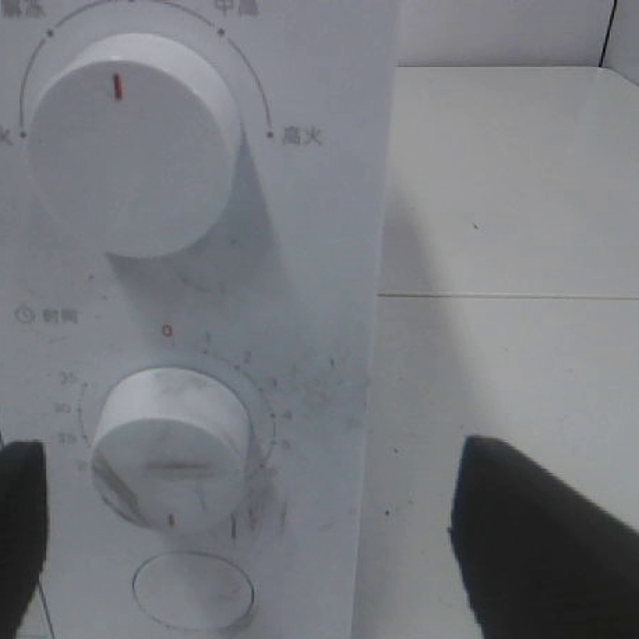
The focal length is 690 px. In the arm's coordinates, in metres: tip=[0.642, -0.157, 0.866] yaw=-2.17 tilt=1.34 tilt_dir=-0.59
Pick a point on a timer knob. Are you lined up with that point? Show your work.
Timer knob: at (170, 449)
Spot straight below the gripper: below the image
Offset right in the image: about -0.017 m
Offset up in the image: about 0.028 m
Image right, in the arm's axes = (cos(yaw), sin(yaw)) = (cos(-2.17), sin(-2.17)) = (-0.564, -0.826)
Image up, in the arm's axes = (-sin(yaw), cos(yaw)) = (0.826, -0.564)
Move = offset right * image right + offset up * image up = -0.017 * (-0.564, -0.826) + 0.028 * (0.826, -0.564) = (0.033, -0.002) m
New position = tip + move = (0.642, -0.157) + (0.033, -0.002) = (0.675, -0.159) m
Length of the move = sqrt(0.033^2 + (-0.002)^2) = 0.033 m
Lined up (within 0.02 m)? 0.033 >= 0.02, so no
